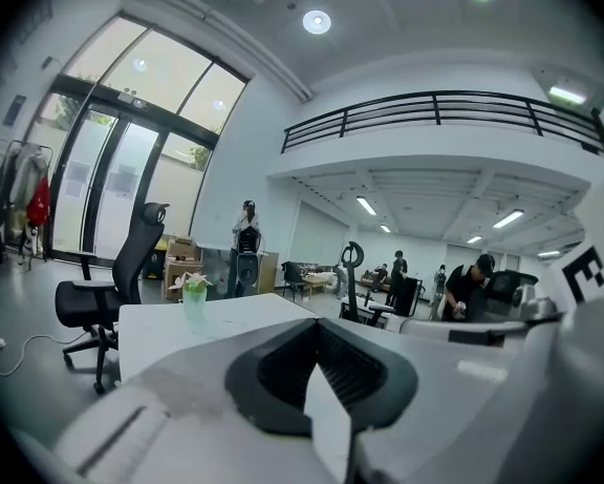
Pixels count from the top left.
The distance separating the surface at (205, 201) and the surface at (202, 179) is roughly 0.46 m.
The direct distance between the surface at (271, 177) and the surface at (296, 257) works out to 2.15 m.
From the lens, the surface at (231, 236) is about 2.96 m away.
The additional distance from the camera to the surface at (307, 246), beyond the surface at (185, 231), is 2.03 m.
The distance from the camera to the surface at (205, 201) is 2.53 m.
